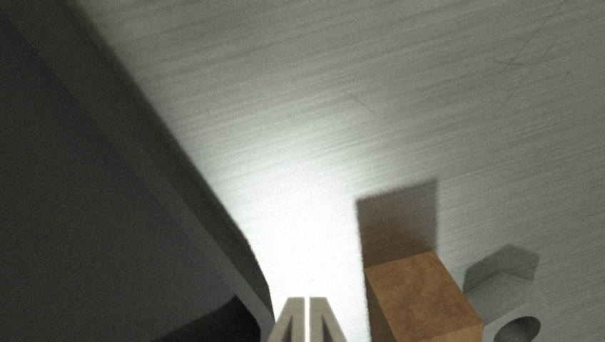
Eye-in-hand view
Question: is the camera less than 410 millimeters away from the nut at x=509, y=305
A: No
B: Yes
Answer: B: Yes

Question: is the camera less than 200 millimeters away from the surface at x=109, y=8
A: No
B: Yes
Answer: B: Yes

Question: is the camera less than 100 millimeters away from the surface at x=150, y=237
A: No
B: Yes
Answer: A: No

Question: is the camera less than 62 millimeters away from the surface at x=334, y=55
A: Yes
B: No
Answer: B: No

